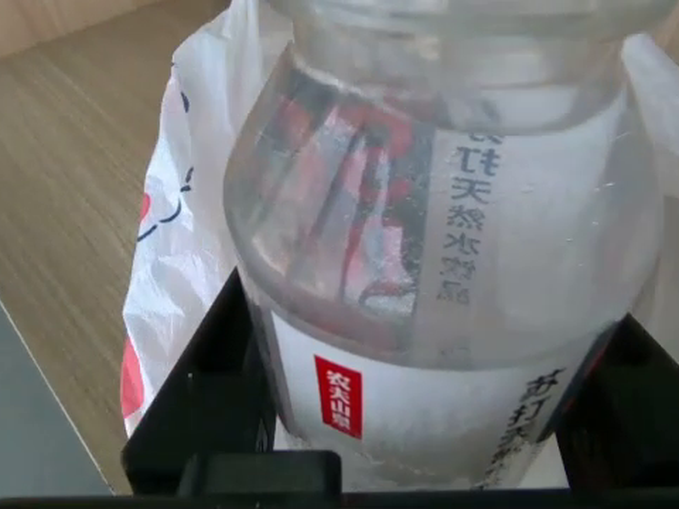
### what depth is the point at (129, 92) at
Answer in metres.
About 0.414 m.

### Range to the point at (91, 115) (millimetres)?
Maybe 392 mm.

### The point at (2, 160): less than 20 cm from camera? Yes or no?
no

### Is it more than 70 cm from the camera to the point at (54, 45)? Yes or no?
no

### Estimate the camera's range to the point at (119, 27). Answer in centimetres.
Its depth is about 50.6 cm.

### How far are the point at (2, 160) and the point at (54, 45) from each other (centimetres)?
~19.1 cm

